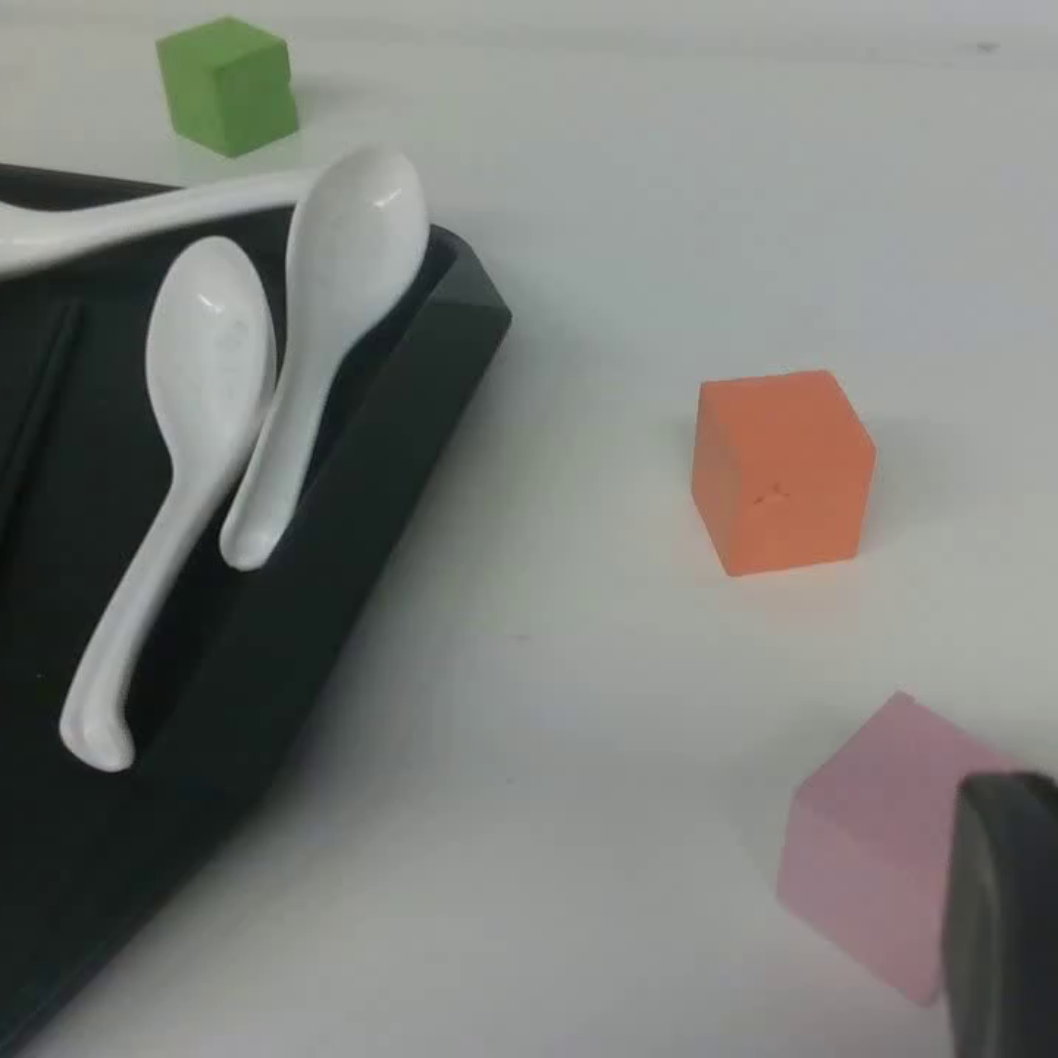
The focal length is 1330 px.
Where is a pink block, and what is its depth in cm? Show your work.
Location: (870, 813)
Opposite edges: (847, 950), (930, 712)
Size in pixels = √((930 − 847)² + (950 − 712)²) = 252 px
Physical size ≈ 4.8 cm
Depth = focal length × physical size ÷ size in pixels = 1330 × 4.8 ÷ 252 = 25.3 cm
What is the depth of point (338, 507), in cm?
30.7
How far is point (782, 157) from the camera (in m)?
0.50
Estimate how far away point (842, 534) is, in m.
0.33
